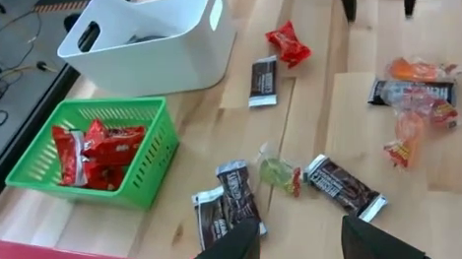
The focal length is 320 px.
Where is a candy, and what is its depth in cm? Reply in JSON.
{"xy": [343, 186], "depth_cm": 27.1}
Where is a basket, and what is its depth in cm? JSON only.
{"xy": [102, 150], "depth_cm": 30.4}
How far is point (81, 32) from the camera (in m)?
0.416
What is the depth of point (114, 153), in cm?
31.3
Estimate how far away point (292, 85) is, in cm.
36.1
